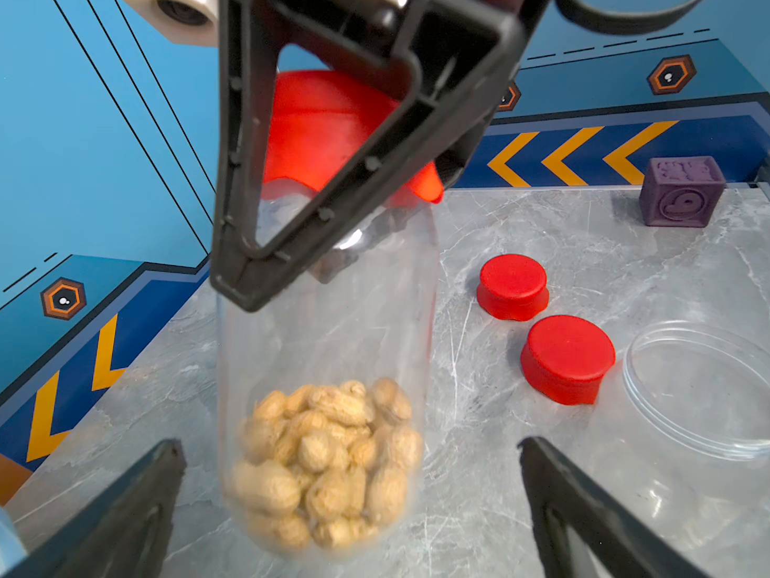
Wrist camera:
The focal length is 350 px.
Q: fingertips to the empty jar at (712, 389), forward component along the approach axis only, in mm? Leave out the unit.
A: 61
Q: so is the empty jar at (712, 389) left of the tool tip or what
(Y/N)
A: N
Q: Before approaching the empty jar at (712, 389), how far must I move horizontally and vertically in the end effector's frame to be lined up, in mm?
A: right by 171 and down by 40
